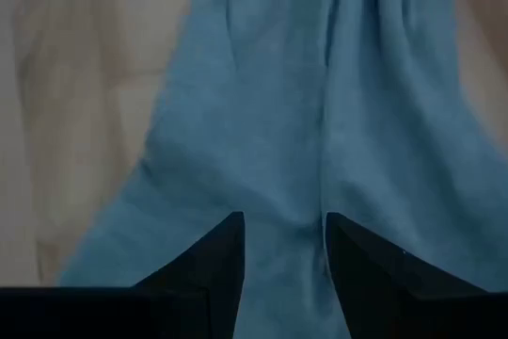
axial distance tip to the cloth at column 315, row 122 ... 0.080 m
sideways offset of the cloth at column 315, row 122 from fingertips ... right by 0.023 m
